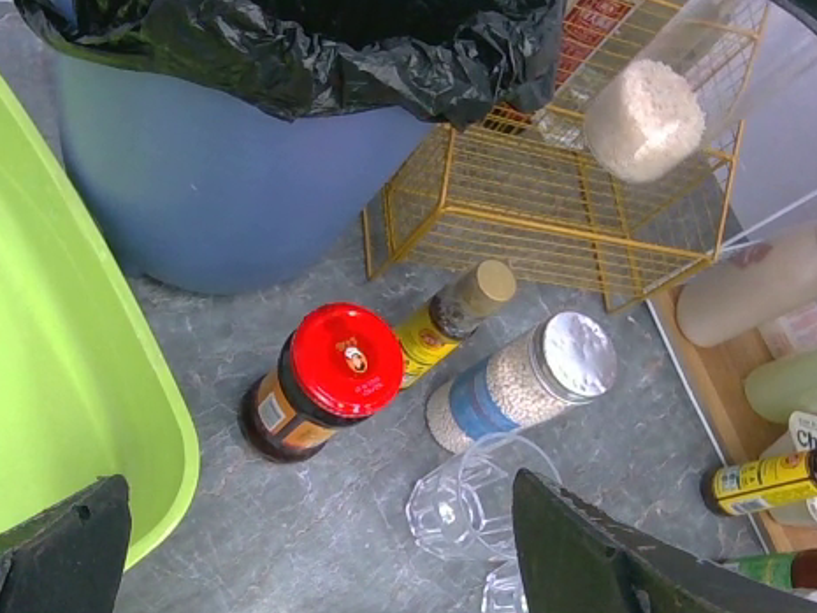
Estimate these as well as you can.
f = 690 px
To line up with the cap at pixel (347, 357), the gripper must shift right.
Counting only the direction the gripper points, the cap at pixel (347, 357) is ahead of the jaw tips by 18 centimeters.
